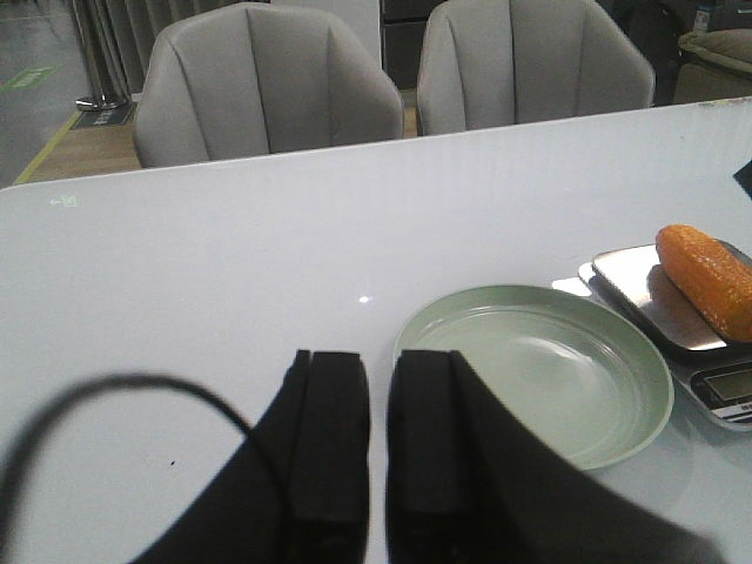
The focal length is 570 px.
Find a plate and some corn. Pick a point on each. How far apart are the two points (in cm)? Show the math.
Plate: pixel (568, 364), depth ≈ 45.4 cm
Corn: pixel (709, 275), depth ≈ 43.5 cm
Offset across the image ≈ 12.2 cm
Depth offset = 45.4 − 43.5 = 1.9 cm
Total distance = √(offset across the image² + depth offset²) = √(12.2² + 1.9²) = 12.3 cm
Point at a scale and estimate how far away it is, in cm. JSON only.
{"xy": [625, 279], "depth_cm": 49.3}
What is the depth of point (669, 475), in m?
0.37
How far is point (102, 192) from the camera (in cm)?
79.8
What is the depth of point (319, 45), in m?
1.10
